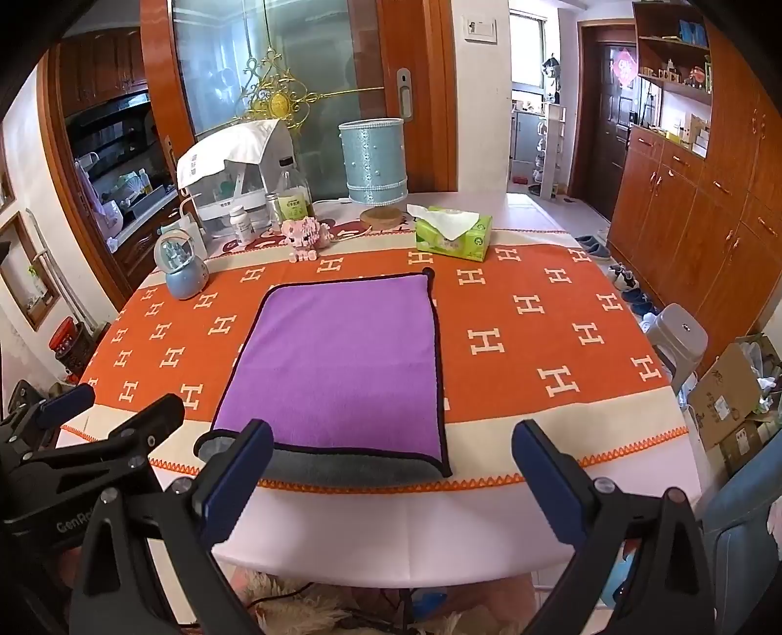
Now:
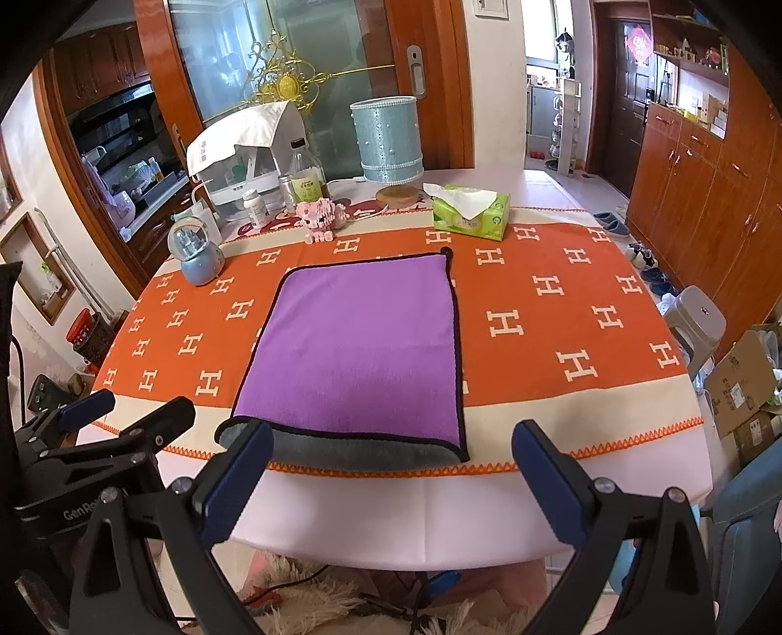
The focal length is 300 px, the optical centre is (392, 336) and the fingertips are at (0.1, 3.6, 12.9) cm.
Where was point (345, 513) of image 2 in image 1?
[329, 530]
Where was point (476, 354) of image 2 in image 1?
[457, 372]
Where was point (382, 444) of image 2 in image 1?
[364, 460]
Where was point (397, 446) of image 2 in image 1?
[379, 461]
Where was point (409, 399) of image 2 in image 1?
[390, 415]
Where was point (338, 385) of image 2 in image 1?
[319, 402]
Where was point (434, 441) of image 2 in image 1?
[416, 455]
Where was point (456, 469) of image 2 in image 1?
[439, 484]
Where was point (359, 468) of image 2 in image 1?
[341, 484]
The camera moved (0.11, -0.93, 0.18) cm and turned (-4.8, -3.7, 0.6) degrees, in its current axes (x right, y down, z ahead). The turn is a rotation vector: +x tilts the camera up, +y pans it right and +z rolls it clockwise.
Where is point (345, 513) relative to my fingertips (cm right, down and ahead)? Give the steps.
Same point in image 1: (329, 530)
Lens distortion: too large to triangulate
Depth by eye ≈ 26.6 cm
Right of the camera ≈ -4.7 cm
Down from the camera ≈ 18.2 cm
Offset = (right, down, depth) − fingertips = (-4.7, 18.2, 26.6) − (0.1, 3.6, 12.9) = (-4.8, 14.6, 13.7) cm
Would closing now pinch that exact spot? no
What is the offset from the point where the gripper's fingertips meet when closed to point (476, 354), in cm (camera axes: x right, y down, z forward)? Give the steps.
Same point in image 1: (457, 372)
Lens distortion: small
With the camera's turn undone = (457, 372) rotated by (4.8, 3.7, -0.6) degrees = (477, 346)
Disparity in y = 346 − 354 = -8 px, too small to triangulate
Depth by eye ≈ 36.3 cm
Right of the camera ≈ 10.5 cm
Down from the camera ≈ 2.3 cm
Offset = (right, down, depth) − fingertips = (10.5, 2.3, 36.3) − (0.1, 3.6, 12.9) = (10.4, -1.3, 23.4) cm
Would closing now pinch that exact spot? no
